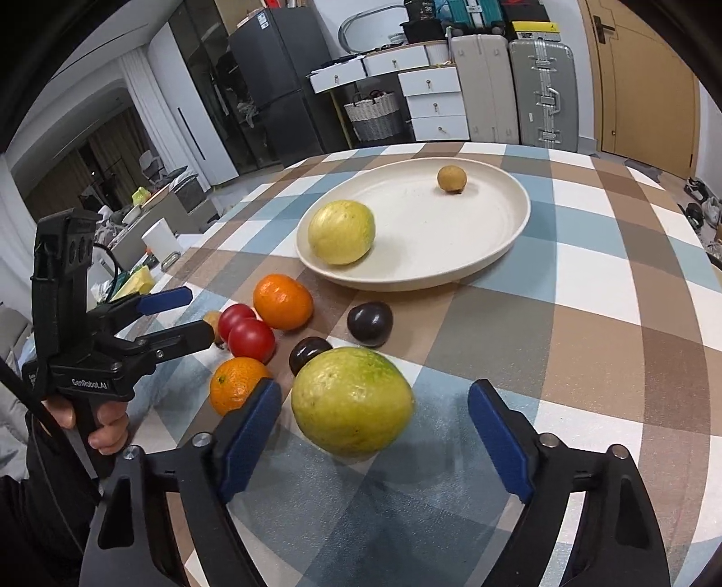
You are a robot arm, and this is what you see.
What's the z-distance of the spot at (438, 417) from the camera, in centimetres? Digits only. 12.4
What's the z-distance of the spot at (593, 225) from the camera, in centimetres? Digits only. 17.5
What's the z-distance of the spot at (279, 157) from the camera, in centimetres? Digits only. 199.5
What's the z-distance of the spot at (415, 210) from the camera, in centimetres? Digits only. 24.3
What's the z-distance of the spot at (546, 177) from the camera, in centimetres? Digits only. 24.0
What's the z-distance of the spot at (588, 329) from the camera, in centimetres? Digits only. 12.5
